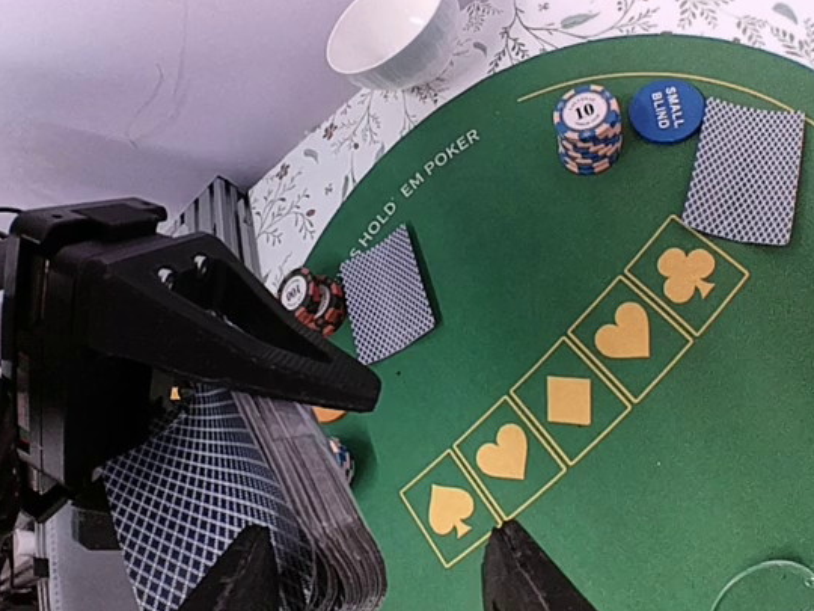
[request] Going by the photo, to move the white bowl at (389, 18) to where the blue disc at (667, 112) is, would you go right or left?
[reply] right
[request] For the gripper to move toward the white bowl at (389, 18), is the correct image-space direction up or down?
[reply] up
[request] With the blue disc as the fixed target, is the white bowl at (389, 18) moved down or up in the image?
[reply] down
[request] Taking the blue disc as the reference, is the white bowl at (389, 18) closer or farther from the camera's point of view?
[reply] farther
